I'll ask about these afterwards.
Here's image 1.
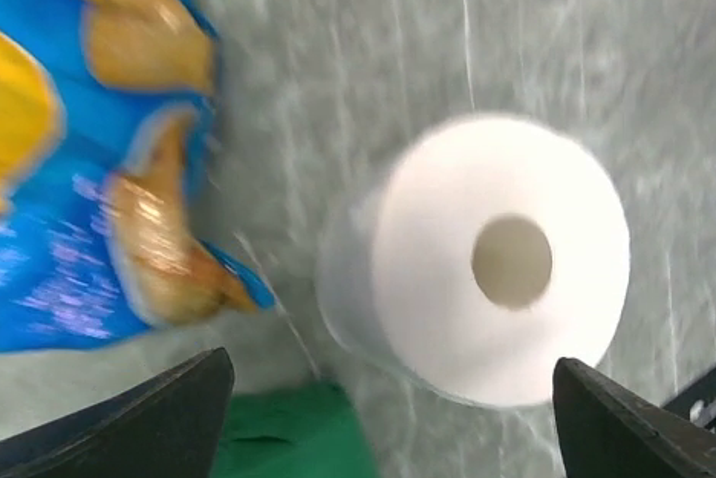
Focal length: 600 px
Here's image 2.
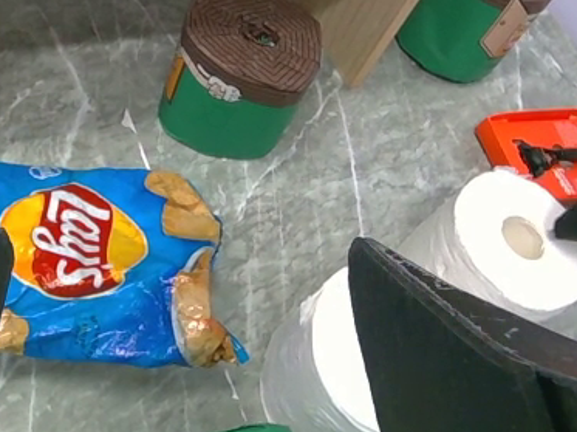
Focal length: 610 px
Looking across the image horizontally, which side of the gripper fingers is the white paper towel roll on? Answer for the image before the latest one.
right
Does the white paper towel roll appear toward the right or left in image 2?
right
